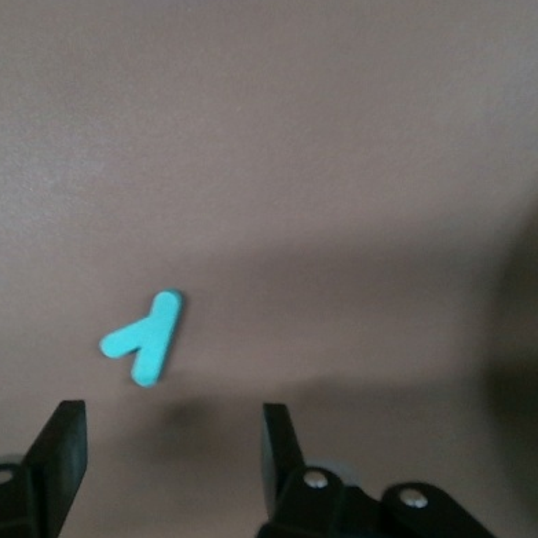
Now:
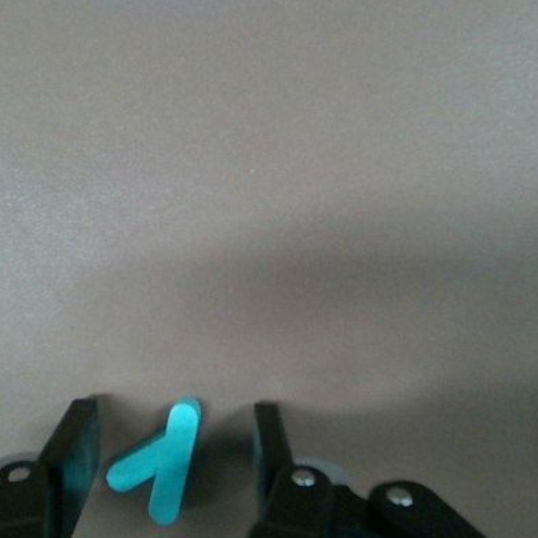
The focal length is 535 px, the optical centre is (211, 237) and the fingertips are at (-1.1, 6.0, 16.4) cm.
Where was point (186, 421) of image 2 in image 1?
[168, 306]
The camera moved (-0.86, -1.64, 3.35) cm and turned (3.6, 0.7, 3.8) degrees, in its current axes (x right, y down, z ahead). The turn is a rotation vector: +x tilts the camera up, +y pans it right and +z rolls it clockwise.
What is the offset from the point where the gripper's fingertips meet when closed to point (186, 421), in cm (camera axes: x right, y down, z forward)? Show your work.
Match in image 1: (168, 306)
Lens distortion: small
Without the rotation = (168, 306) rotated by (-3.6, -0.7, -3.8) degrees = (167, 344)
Parallax in y = 344 - 421 = -77 px
Pixels from centre = 344 - 237 = 107 px
Depth = (focal length * move down - pixels from centre * move ahead) / parallax = (535 * (-1.64) - 107 * 3.35) / (-77) = (-877.4 - 358.45) / (-77) = -1235.85 / (-77) = 16.0 cm
Right of the camera = (x - centre x) * depth / focal length = (186 - 211) * 16.0 / 535 = -0.7 cm
Down from the camera = (y - centre y) * depth / focal length = (421 - 237) * 16.0 / 535 = 5.5 cm
Offset = (right, down, depth) - fingertips = (-0.7, 5.5, 16.0) - (-1.1, 6.0, 16.4) = (0.4, -0.5, -0.4) cm
Is that point where the fingertips would close? yes
